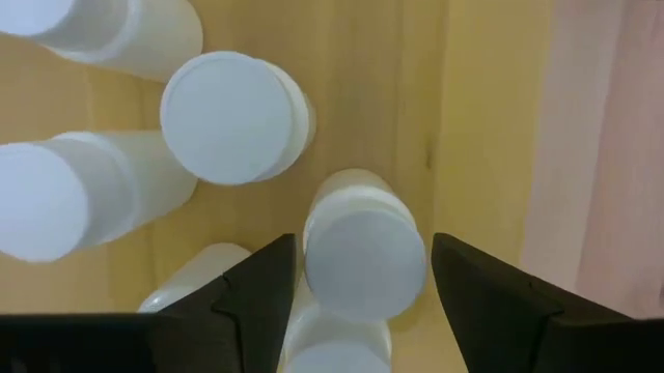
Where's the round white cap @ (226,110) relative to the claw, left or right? Horizontally, the round white cap @ (226,110) is offset from the gripper to the left.
